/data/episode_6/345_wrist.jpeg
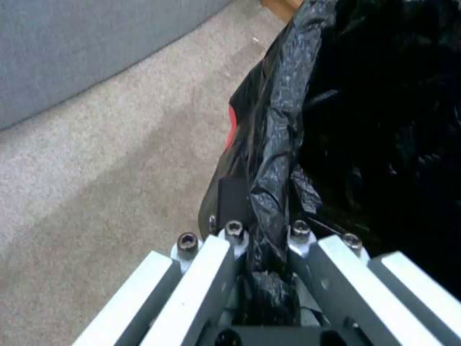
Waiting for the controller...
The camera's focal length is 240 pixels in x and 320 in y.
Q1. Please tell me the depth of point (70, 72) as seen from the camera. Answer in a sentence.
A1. The depth of point (70, 72) is 41.7 cm.

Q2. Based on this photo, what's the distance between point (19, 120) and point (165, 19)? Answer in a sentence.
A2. Measured point to point, point (19, 120) and point (165, 19) are 32.5 cm apart.

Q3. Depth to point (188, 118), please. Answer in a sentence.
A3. Relative to the camera, point (188, 118) sits at a depth of 52.3 cm.

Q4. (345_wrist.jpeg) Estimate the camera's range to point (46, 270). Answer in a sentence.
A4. The camera depth at point (46, 270) is 32.4 cm.

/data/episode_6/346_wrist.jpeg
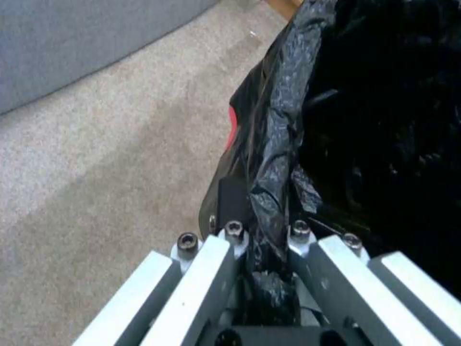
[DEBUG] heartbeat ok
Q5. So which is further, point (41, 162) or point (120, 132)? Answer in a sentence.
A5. When point (41, 162) and point (120, 132) are compared by camera distance, the farther is point (120, 132).

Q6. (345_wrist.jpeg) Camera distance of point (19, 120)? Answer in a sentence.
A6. From the look of it, point (19, 120) is 38.9 cm from the camera.

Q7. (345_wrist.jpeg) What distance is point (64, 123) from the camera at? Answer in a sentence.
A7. From where the picture was taken, point (64, 123) is about 42.4 cm away.

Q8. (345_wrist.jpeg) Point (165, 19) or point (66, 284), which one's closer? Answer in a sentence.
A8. Out of point (66, 284) and point (165, 19), closest to the camera is point (66, 284).

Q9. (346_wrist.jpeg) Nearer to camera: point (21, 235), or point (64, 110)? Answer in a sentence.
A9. From the camera's viewpoint, the closer of point (21, 235) and point (64, 110) is point (21, 235).

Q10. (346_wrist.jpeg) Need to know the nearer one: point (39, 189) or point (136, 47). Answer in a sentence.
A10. In the comparison between point (39, 189) and point (136, 47), the closer to the camera is point (39, 189).

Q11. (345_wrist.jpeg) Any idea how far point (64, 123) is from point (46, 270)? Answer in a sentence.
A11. Point (64, 123) and point (46, 270) sit about 20.2 cm from each other.

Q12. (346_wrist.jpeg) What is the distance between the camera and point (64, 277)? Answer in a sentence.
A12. Point (64, 277) has a depth from the camera of 31.6 cm.

